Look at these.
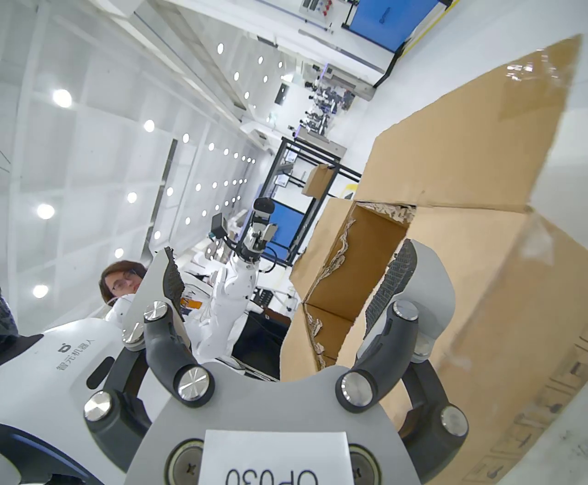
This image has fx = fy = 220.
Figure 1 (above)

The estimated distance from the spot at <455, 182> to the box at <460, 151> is 29 mm.
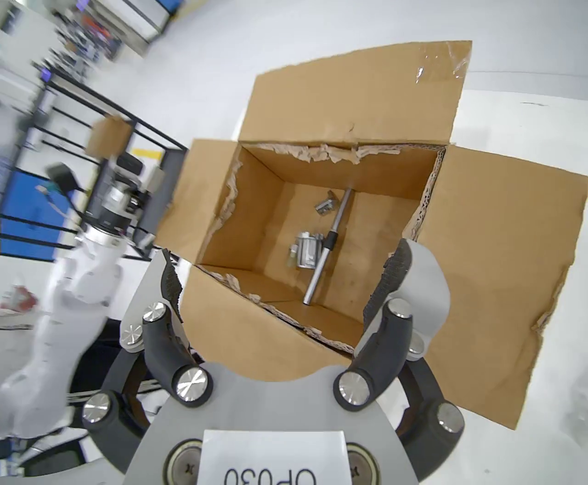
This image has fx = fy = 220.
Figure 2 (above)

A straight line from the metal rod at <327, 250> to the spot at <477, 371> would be 251 mm long.
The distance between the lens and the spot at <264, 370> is 281 mm.
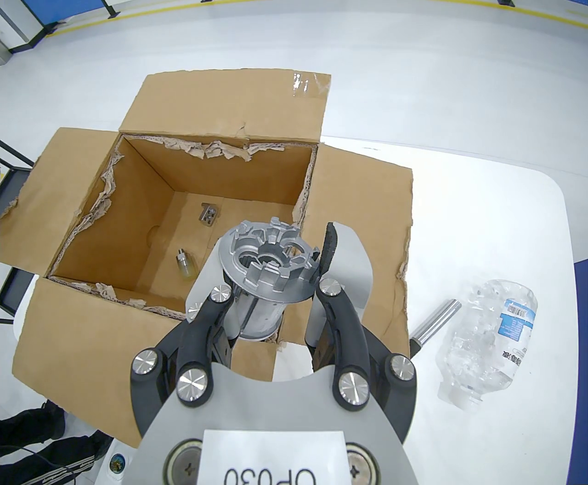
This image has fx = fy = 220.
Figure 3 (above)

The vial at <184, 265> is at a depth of 381 mm.
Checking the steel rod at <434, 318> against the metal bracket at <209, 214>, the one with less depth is the steel rod.
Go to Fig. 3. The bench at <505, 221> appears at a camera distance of 358 mm.
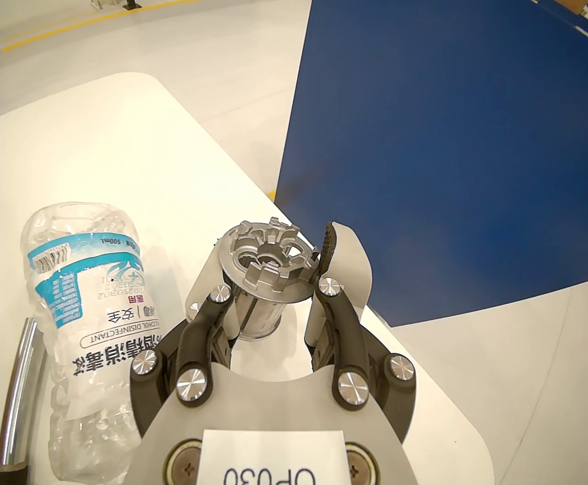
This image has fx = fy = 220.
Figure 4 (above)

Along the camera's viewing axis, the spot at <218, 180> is 231 mm out.
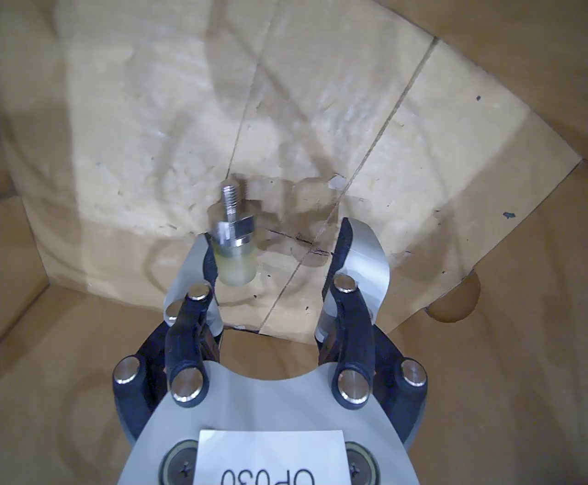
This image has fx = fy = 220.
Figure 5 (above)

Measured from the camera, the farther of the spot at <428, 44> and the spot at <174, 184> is the spot at <174, 184>.
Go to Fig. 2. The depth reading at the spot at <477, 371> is 176 mm.
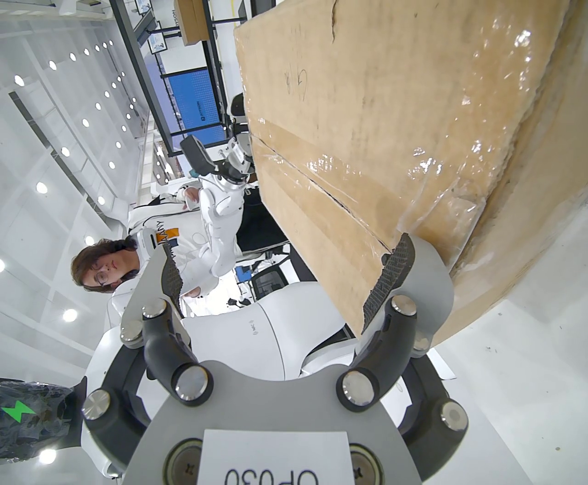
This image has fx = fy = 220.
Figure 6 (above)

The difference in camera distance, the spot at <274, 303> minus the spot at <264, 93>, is 349 mm.
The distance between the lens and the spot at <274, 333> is 522 mm.
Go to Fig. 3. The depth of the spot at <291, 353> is 333 mm.
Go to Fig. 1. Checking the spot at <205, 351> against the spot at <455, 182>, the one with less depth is the spot at <455, 182>.
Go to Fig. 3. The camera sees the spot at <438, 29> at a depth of 1523 mm.
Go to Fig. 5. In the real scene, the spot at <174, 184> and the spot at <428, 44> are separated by 602 mm, point to point.
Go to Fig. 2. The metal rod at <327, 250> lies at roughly 388 mm from the camera.
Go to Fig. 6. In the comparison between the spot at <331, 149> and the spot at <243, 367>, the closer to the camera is the spot at <331, 149>.
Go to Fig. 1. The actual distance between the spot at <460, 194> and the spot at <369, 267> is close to 285 mm.
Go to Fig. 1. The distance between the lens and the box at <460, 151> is 175 mm.
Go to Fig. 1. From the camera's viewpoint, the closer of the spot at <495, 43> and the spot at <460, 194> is the spot at <460, 194>.
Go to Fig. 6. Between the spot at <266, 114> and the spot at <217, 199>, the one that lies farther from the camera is the spot at <217, 199>.
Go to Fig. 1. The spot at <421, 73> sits 2269 mm from the camera.
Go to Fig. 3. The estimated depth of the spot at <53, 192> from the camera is 296 mm.
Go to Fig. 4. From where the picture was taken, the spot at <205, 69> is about 1467 mm away.
